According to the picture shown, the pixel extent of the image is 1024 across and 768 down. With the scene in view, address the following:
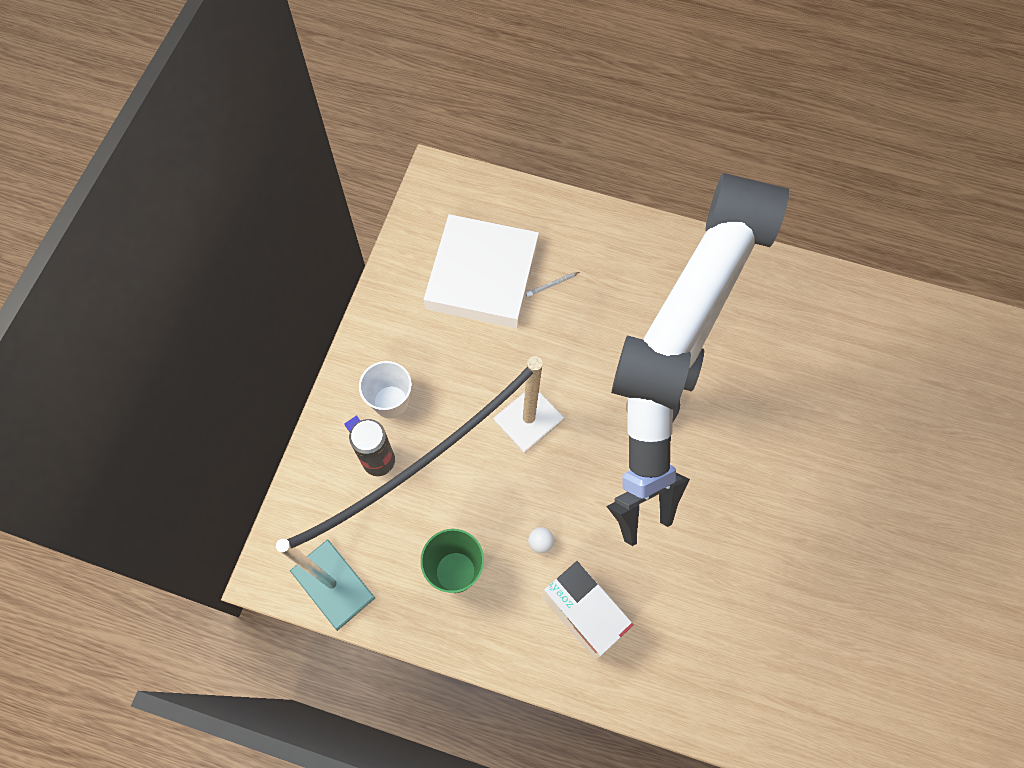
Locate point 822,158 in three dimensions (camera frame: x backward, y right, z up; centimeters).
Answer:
(-248.7, 92.8, 67.4)

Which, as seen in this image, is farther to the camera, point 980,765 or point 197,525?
point 197,525

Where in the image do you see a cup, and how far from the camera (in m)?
(452, 560), 1.275 m

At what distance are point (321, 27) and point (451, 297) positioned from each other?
5.434 ft

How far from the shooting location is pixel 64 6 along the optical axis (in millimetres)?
2650

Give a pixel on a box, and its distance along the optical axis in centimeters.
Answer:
(481,271), 142.2 centimeters

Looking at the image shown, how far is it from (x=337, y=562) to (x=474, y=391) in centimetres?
34.9

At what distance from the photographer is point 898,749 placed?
3.911 ft

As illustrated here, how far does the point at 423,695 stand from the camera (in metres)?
1.917

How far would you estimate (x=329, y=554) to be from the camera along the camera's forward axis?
1.264 metres

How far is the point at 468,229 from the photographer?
145.2 centimetres

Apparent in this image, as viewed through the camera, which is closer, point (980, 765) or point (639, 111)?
point (980, 765)

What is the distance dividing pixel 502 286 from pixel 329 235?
58.4cm

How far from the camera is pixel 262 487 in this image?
1872 millimetres

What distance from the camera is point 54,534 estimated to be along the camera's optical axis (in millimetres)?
1137

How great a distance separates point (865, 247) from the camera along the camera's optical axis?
2376 millimetres

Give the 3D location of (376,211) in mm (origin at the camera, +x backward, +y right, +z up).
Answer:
(-2391, -389, 496)

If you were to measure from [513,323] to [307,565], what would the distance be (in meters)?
0.548

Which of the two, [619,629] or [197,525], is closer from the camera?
[619,629]
